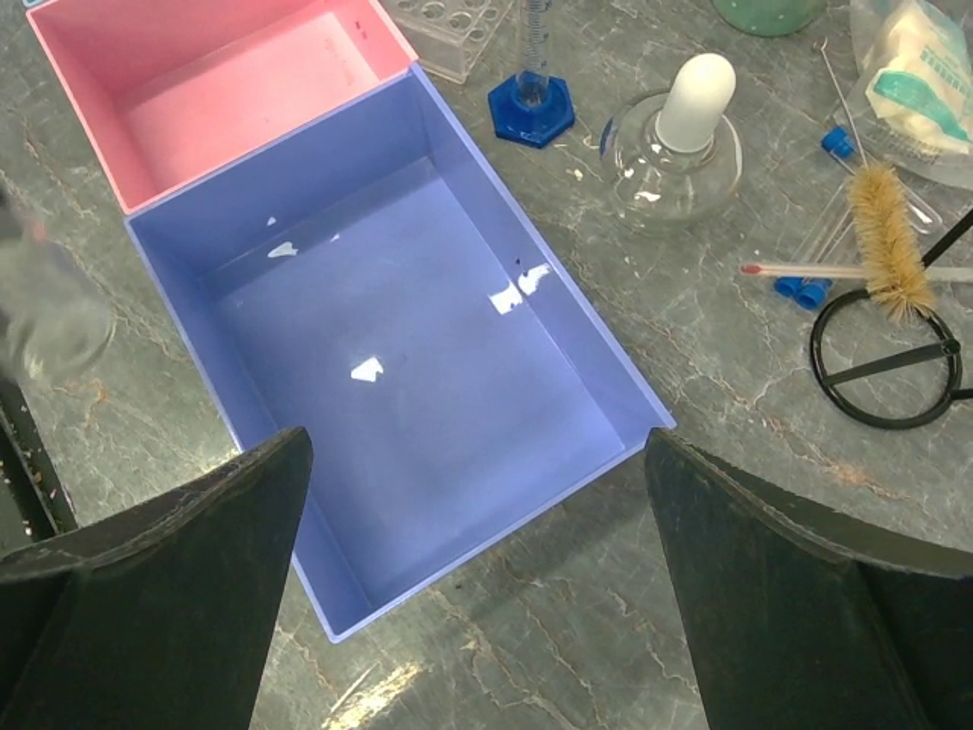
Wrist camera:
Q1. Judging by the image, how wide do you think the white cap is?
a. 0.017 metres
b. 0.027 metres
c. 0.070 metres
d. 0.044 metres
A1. b.

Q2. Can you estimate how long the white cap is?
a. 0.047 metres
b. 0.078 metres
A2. a.

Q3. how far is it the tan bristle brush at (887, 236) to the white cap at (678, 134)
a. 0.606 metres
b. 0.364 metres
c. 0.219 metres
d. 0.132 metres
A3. d.

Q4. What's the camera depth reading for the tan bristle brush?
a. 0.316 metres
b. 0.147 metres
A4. a.

